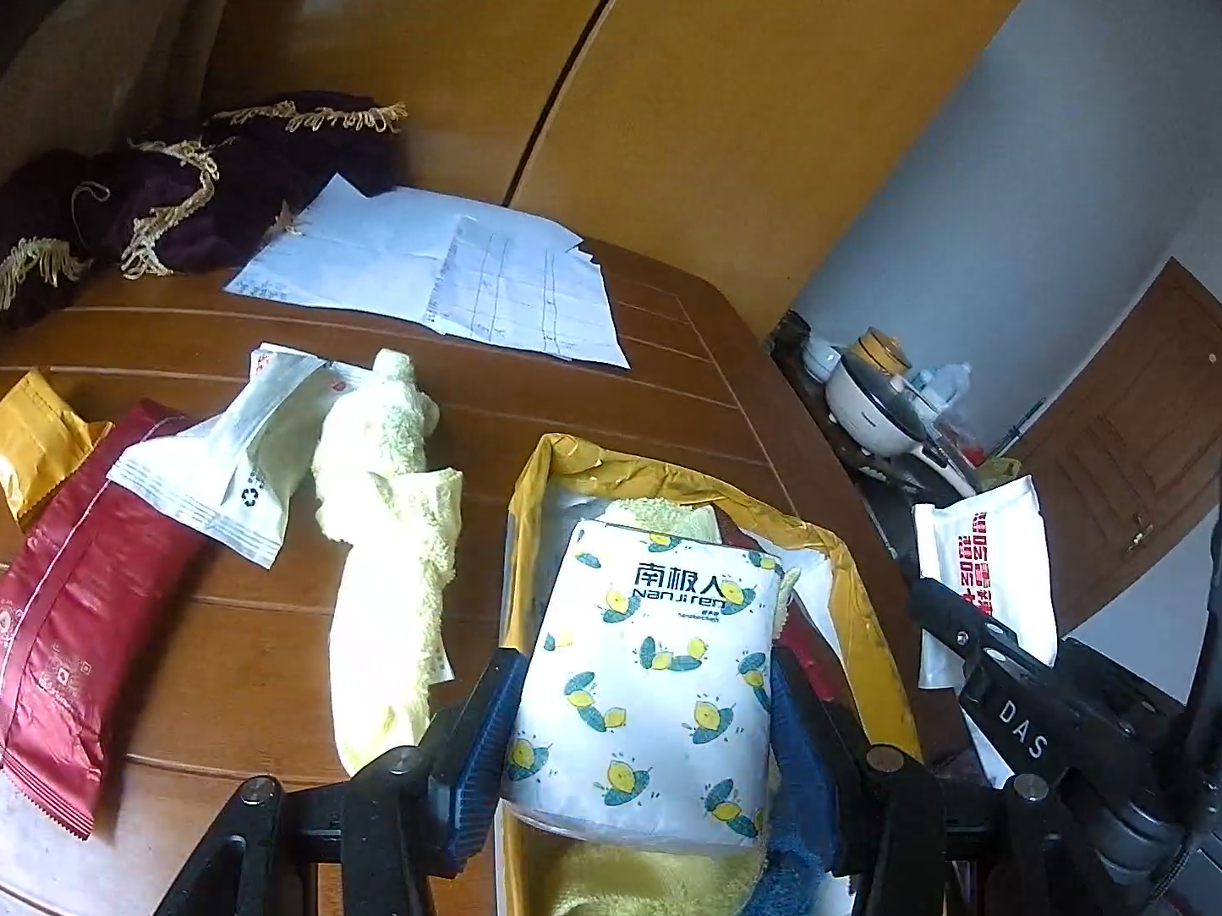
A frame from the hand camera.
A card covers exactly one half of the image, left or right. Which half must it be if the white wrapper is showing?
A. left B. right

B

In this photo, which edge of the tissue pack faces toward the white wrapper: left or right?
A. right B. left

B

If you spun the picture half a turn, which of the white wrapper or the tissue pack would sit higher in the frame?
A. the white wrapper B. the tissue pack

B

